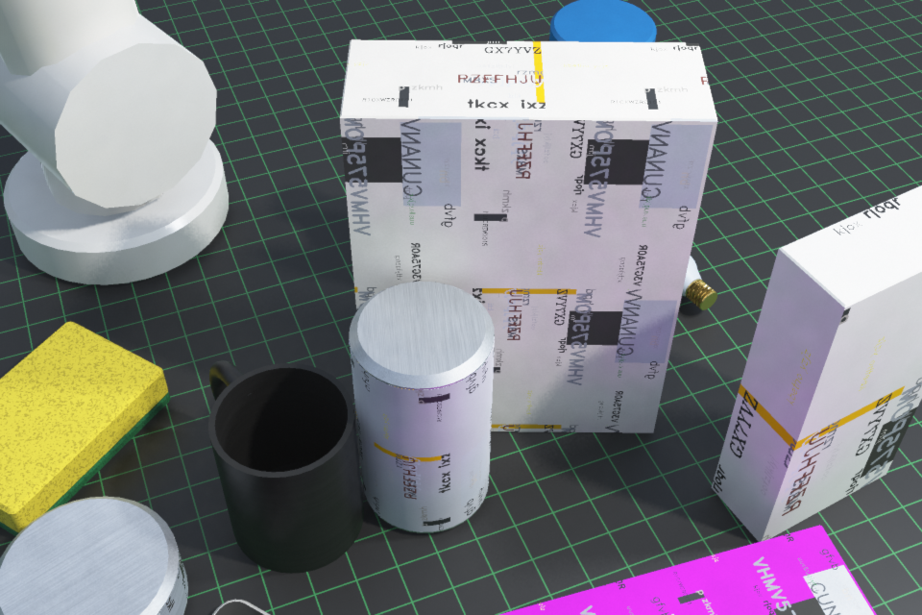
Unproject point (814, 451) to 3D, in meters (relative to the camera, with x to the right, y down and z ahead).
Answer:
(0.166, 0.067, 0.536)

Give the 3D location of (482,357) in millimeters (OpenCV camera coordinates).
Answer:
(10, 22, 507)

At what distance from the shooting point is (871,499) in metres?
0.60

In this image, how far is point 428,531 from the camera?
578 mm

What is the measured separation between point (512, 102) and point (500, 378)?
16.7 centimetres

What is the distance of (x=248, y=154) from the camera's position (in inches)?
31.29

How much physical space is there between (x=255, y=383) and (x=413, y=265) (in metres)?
0.10

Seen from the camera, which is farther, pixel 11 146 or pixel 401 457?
pixel 11 146

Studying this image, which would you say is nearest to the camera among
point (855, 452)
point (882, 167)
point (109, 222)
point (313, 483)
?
point (313, 483)

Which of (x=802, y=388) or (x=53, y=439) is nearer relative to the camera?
(x=802, y=388)

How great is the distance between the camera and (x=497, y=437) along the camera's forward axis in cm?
62.6

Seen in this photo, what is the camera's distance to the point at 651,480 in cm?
60.6

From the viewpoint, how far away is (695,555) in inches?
22.64

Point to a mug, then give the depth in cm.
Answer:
(283, 438), 59.2 cm

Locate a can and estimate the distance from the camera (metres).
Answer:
(424, 404), 0.504 metres

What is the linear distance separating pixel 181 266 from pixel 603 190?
32.1 centimetres

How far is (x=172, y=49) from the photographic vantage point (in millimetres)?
633

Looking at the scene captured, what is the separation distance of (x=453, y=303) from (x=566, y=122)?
102 millimetres

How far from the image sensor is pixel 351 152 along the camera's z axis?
0.49 meters
